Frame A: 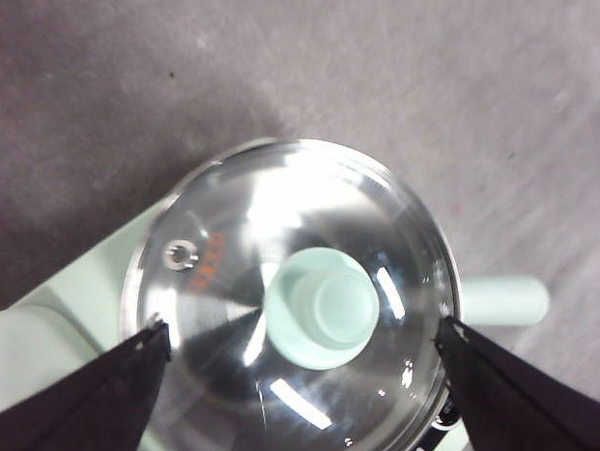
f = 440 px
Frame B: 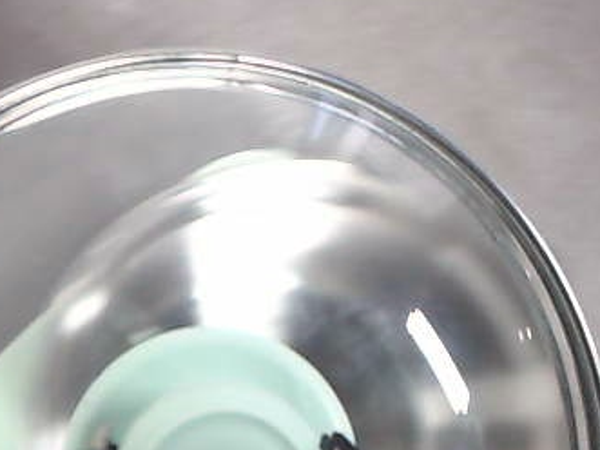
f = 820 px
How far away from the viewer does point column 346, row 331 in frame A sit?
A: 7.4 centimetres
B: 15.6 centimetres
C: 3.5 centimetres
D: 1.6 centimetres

B

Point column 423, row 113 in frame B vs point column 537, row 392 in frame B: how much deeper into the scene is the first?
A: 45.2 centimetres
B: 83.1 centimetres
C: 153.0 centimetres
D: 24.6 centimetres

D

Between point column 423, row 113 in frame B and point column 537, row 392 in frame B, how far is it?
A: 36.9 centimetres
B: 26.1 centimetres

B

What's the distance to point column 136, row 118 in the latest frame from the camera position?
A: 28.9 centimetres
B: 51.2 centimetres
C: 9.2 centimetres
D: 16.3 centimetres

D

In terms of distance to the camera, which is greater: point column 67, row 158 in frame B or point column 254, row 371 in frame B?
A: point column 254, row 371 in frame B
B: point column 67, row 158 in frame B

B

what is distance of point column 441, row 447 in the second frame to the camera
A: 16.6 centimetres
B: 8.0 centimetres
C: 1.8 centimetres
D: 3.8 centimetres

A

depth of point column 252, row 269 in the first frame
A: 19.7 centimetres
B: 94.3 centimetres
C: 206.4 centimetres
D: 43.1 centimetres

A

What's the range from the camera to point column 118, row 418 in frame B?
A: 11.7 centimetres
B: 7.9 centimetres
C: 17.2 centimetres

A

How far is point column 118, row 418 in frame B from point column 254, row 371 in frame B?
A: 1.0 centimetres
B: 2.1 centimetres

B

